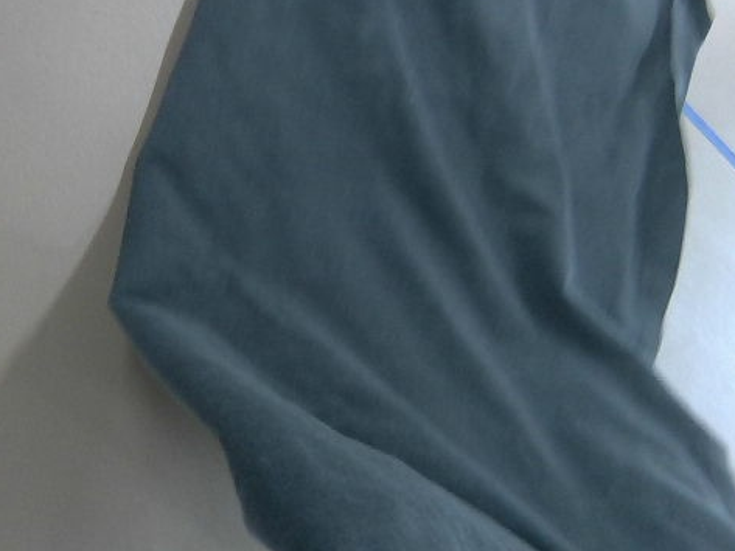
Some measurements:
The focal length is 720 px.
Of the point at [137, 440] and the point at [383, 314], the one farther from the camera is the point at [383, 314].
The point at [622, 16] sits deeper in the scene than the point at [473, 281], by 94 millimeters.
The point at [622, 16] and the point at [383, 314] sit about 273 millimeters from each other.
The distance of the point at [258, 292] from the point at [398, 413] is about 86 millimeters.
